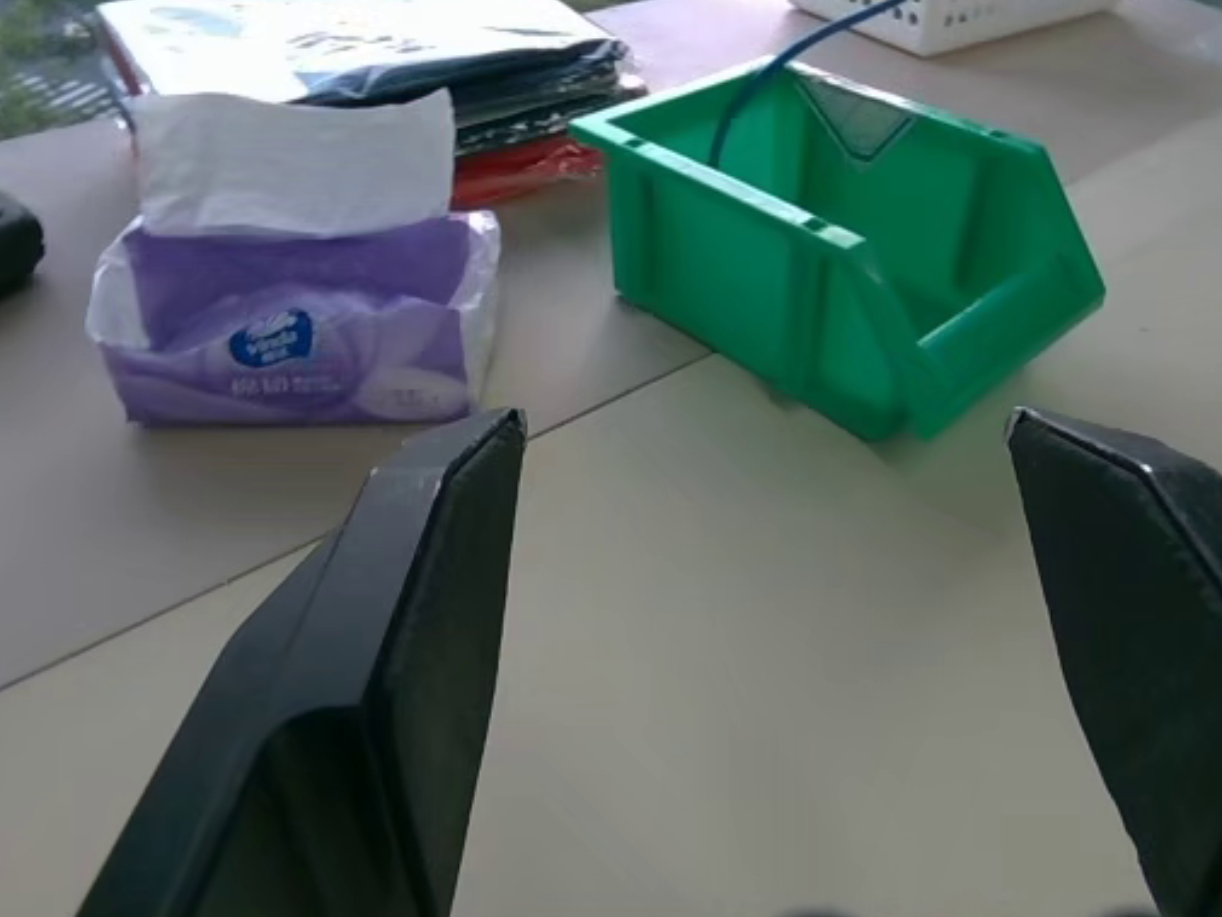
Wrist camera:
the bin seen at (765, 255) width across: 6.7 inches
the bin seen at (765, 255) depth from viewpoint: 12.2 inches
